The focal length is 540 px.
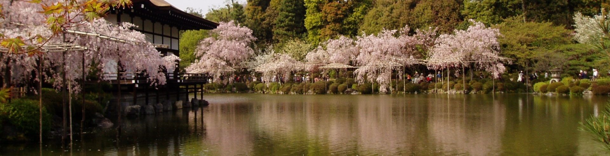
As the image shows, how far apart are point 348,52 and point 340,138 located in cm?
3218

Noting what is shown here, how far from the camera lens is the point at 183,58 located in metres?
53.9

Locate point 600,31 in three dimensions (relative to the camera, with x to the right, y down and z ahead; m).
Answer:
(3.00, -0.47, 5.48)

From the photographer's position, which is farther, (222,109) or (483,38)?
(483,38)

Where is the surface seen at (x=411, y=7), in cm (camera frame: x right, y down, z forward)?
(996, -656, 5050)

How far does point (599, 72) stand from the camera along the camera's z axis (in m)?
36.6

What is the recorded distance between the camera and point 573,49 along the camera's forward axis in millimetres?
37594

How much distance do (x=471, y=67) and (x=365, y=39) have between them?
8.91 metres

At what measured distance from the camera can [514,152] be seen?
42.1 ft

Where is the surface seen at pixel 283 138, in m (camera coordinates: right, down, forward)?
(-0.63, 1.78, 15.95)

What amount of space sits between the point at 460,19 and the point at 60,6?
43.3m

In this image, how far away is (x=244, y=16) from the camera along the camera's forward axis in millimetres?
57875

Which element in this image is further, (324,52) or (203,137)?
(324,52)

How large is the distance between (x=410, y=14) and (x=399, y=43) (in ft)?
18.3

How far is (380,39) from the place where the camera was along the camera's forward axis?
1751 inches

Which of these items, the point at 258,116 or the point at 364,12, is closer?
the point at 258,116

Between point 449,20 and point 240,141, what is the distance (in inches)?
1364

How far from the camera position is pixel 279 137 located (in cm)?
1619

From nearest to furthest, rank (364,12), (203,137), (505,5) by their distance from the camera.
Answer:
1. (203,137)
2. (505,5)
3. (364,12)

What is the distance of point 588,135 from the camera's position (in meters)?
15.0

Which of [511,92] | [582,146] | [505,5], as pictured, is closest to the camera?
[582,146]

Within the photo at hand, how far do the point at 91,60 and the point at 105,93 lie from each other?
224cm

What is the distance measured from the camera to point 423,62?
43438 millimetres
